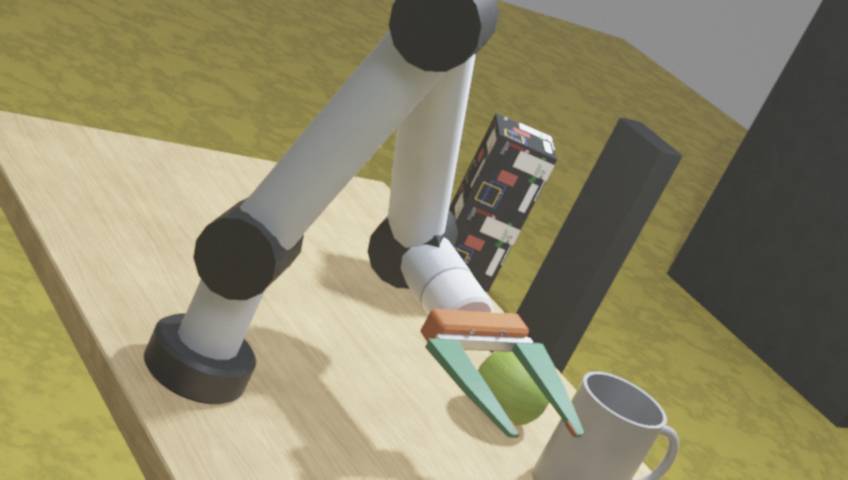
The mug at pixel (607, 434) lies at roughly 1.23 metres from the camera.
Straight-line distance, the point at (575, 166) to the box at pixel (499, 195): 3.40 metres.
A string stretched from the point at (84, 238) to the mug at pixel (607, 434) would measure 0.52 metres.
